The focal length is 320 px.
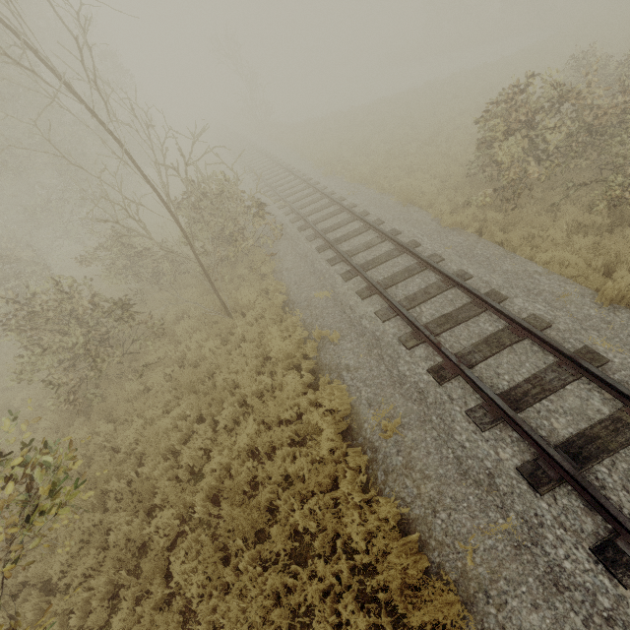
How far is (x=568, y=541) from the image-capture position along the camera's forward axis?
383 centimetres

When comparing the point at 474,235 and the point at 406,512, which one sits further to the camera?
the point at 474,235

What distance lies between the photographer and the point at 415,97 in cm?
2312

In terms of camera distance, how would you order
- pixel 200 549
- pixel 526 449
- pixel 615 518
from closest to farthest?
1. pixel 615 518
2. pixel 526 449
3. pixel 200 549

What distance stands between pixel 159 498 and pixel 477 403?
6.35 meters

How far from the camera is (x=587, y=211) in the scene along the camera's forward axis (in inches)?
345

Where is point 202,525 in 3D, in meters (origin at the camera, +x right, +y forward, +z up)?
(-2.11, 5.91, -3.94)

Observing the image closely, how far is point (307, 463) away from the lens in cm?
607

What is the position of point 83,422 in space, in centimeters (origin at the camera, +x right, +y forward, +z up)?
(-622, 845, -289)

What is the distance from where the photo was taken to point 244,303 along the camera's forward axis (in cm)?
1002

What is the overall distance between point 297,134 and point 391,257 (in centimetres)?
2246

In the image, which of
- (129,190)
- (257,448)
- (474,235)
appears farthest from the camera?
(129,190)

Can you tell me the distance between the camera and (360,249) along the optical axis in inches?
389

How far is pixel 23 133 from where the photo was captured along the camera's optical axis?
13180mm

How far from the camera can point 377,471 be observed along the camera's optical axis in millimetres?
5410

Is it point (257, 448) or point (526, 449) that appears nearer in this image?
point (526, 449)

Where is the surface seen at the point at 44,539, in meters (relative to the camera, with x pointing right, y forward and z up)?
(-5.36, 6.25, -4.46)

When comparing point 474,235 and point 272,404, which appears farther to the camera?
point 474,235

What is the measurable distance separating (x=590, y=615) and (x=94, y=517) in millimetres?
7737

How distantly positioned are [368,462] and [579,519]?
2890 millimetres

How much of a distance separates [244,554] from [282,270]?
790 centimetres

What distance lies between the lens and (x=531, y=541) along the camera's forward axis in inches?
158

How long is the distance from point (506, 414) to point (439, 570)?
2.43 metres
